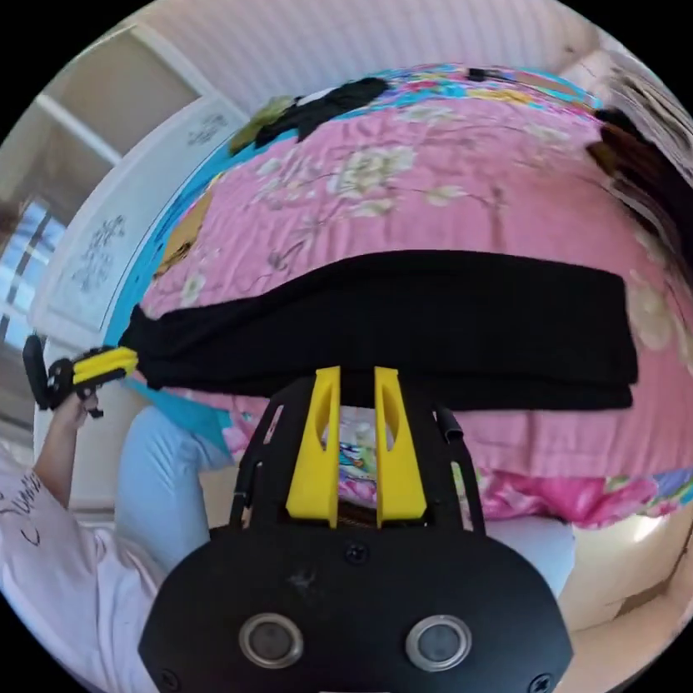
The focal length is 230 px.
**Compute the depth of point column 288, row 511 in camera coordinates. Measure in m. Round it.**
Somewhere near 0.05 m.

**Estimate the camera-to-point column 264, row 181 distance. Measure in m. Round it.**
That's 0.54 m.

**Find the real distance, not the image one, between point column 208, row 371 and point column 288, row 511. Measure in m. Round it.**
It's about 0.34 m.

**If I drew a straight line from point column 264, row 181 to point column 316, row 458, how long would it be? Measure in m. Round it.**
Close to 0.72 m.

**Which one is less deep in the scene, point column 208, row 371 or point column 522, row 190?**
Point column 522, row 190, by the look of it.

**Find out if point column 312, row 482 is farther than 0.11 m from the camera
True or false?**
false

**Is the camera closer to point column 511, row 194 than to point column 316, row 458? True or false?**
false

